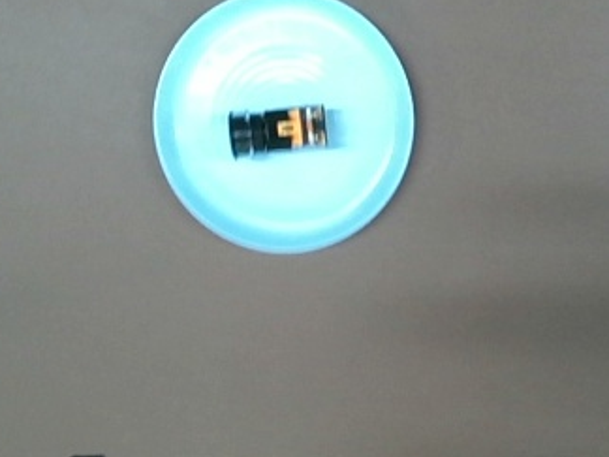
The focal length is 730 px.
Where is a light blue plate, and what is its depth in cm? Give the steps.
Pixel: (277, 47)
Endpoints: (155, 121), (414, 121)
Apparent size = 414 - 155 = 259 px
True size ≈ 18.4 cm
Depth = focal length · true size / apparent size = 730 · 18.4 / 259 = 51.9 cm
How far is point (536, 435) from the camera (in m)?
0.562
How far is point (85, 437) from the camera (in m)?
0.572
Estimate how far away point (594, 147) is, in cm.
52.8
